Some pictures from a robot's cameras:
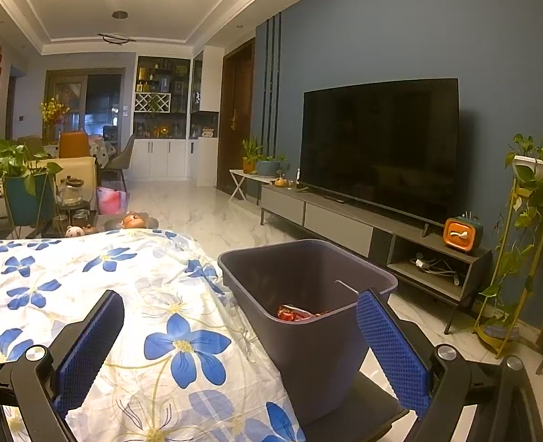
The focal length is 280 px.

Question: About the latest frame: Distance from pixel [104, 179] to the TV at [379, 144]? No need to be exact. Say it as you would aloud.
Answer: Three hundred forty-two centimetres.

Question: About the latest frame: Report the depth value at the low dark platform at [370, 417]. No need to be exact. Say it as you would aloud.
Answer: Forty-four centimetres.

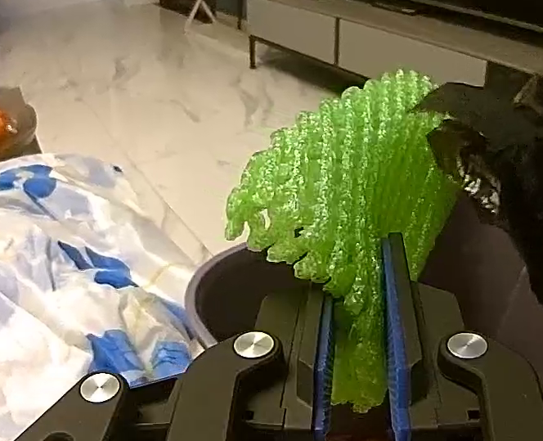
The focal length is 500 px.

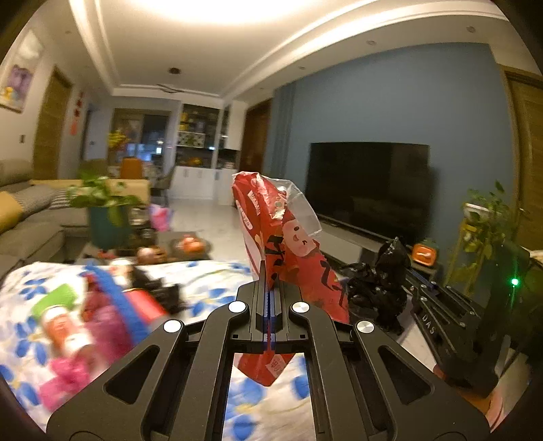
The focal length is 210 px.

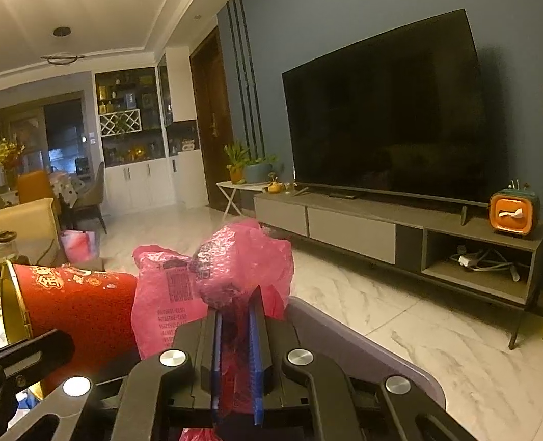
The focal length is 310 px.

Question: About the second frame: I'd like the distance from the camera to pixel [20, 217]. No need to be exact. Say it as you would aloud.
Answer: Thirty-one centimetres.

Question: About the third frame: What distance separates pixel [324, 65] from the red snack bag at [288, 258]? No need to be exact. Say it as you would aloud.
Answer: Three hundred seven centimetres.

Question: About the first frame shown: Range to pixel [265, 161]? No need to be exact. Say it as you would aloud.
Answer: Two hundred eighty-eight centimetres.

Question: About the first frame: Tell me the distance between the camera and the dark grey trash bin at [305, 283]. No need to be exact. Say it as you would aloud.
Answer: Fifty-seven centimetres.

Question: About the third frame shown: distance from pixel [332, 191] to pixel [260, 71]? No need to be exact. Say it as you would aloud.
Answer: Two hundred fifty-two centimetres.

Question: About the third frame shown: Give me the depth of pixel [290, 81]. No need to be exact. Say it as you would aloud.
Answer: Two hundred ninety-three centimetres.

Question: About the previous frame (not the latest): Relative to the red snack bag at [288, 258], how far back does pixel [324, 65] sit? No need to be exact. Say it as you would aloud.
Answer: Two hundred ten centimetres.

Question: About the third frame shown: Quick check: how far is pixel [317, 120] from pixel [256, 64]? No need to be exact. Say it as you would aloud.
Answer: One hundred fifty-three centimetres.

